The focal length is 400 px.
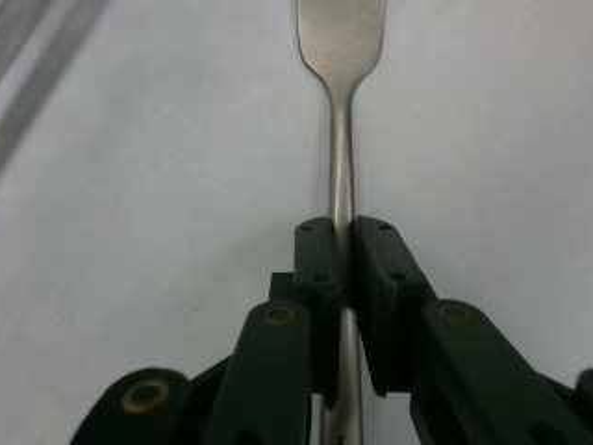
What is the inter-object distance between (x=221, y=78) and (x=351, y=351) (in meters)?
0.079

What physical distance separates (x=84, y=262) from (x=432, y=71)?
10.9cm

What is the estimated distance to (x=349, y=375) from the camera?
0.314 ft

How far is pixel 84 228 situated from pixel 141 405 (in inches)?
2.91

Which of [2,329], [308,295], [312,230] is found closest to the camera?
[308,295]

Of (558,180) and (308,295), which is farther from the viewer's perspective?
(558,180)

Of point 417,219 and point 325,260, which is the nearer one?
point 325,260

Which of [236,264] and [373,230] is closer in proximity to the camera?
[373,230]

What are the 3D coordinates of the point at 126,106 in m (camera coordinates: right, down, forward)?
(-0.046, -0.032, 0.111)

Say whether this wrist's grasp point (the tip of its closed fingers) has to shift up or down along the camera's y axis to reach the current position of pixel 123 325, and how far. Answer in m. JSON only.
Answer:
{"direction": "down", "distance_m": 0.021}

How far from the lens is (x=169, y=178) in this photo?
0.365 feet

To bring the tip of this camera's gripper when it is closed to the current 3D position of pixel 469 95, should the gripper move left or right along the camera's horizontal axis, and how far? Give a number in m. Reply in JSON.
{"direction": "right", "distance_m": 0.035}

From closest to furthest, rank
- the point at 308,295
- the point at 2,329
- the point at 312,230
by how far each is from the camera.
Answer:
the point at 308,295, the point at 312,230, the point at 2,329

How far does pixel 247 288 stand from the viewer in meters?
0.111

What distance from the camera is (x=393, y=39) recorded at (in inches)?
4.26

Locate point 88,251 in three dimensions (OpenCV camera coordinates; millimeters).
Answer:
(-57, 8, 112)

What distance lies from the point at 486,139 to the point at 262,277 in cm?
7.3

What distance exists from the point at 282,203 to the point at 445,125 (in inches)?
1.97

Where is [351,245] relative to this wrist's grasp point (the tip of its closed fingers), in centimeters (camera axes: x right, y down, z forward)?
(0.0, -0.2, -1.4)

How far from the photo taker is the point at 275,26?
11.0cm

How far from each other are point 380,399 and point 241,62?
0.317ft

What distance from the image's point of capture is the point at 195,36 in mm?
111

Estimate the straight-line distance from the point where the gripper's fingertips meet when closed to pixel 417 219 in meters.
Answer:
0.022

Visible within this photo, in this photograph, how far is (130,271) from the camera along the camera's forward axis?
11.2 cm

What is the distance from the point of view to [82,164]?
0.111 meters

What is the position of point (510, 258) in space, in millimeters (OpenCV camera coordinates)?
(60, 10, 110)

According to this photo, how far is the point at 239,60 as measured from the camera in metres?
0.111
